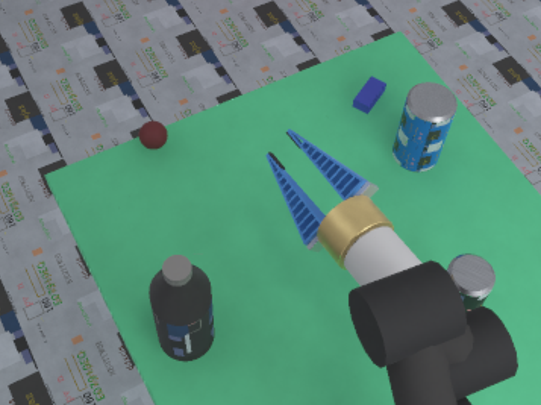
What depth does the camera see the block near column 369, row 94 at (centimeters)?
~115.9 cm

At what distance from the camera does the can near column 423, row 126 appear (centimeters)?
~102.2 cm

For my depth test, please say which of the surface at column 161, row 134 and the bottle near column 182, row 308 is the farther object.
the surface at column 161, row 134

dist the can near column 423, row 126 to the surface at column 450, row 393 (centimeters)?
~41.9 cm

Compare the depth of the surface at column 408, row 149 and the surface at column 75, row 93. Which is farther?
the surface at column 75, row 93

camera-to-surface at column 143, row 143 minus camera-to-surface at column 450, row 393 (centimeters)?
~39.7 cm

